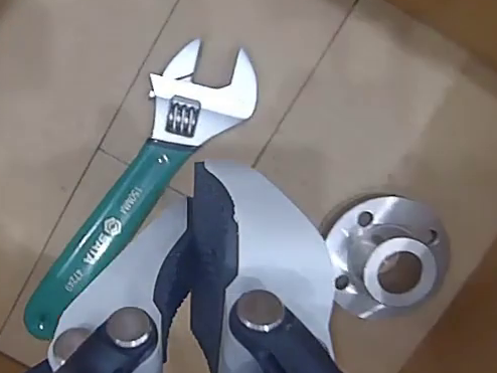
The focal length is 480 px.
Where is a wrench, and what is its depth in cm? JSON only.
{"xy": [193, 113], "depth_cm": 19.4}
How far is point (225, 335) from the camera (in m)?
0.089
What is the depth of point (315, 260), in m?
0.100
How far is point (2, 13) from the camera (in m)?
0.192
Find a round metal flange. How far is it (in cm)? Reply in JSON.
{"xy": [390, 249], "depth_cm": 19.4}
